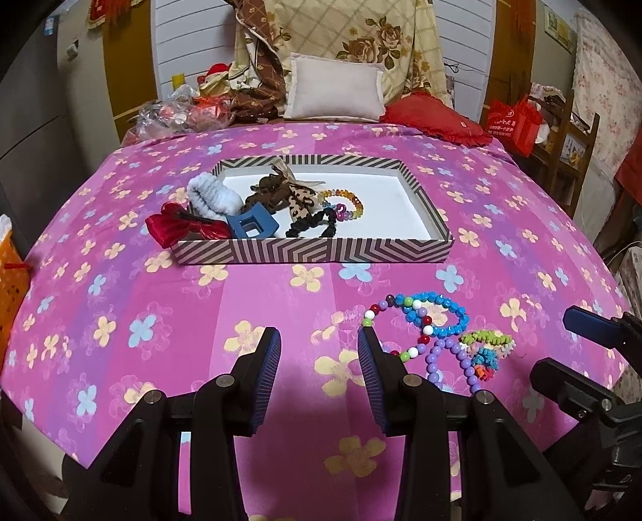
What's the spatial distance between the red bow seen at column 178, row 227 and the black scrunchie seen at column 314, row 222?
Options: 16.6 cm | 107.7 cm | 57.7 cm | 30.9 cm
16.6 cm

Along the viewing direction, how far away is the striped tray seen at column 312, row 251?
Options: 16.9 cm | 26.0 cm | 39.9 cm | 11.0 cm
26.0 cm

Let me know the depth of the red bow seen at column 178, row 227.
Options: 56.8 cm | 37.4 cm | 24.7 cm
24.7 cm

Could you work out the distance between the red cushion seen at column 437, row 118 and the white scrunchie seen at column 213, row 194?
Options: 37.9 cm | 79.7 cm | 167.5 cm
79.7 cm

